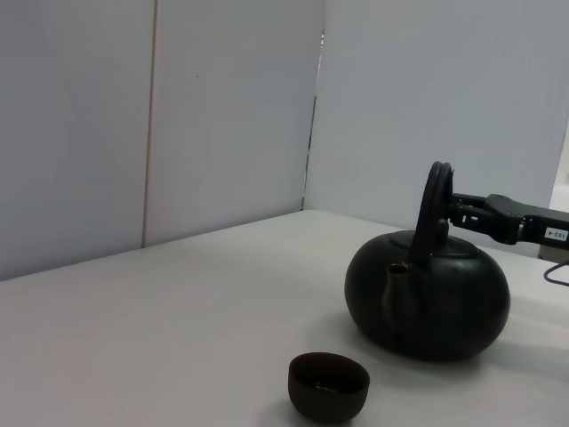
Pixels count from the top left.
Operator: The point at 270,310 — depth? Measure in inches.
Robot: 19.9 inches from the camera.
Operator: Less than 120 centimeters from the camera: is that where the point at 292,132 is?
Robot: Yes.
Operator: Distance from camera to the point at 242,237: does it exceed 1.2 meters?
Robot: No.
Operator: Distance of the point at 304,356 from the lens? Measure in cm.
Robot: 35.8 centimeters.
